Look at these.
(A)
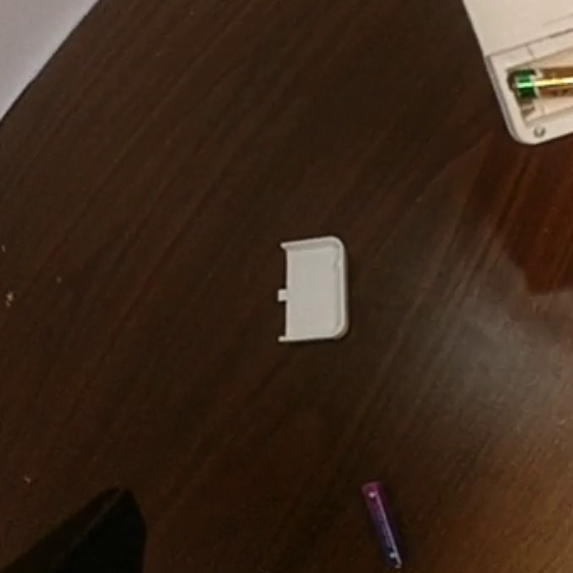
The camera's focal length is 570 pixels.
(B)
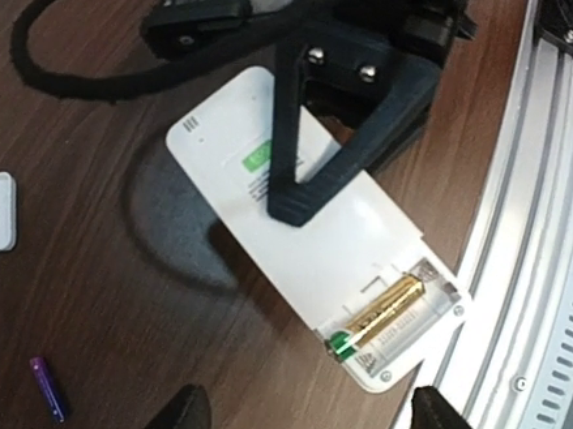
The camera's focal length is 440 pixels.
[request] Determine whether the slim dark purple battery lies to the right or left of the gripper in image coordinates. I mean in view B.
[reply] Left.
